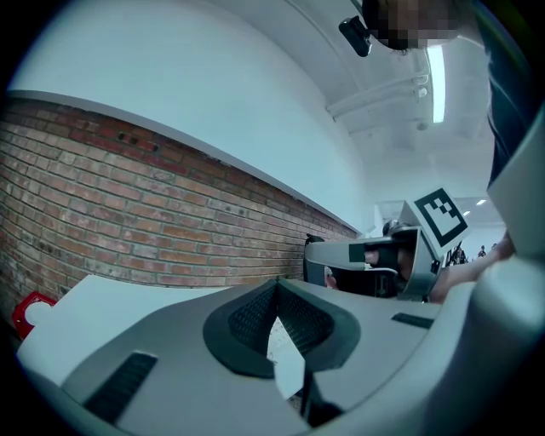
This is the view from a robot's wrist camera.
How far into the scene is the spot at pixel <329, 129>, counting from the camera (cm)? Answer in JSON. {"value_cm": 131.1}
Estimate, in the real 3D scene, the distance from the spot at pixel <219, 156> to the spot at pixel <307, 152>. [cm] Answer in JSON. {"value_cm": 71.2}
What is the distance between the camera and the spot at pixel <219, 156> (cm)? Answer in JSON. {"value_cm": 56.8}
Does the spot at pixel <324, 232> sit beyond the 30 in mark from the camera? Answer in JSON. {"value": true}
